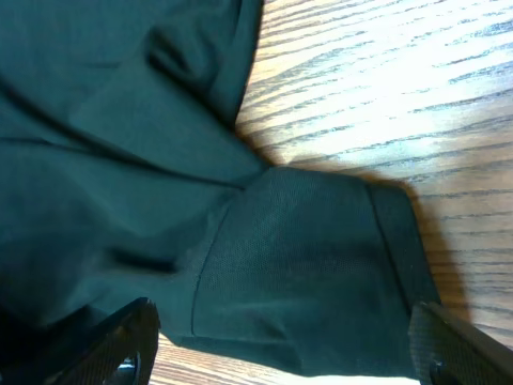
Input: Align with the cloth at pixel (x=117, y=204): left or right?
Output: Left.
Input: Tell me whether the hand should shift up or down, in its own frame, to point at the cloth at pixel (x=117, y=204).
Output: Down.
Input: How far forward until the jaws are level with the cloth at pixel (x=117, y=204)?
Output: ~13.0 cm.
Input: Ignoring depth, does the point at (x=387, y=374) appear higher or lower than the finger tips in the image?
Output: Lower.
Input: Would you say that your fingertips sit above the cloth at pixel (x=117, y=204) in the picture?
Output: No.
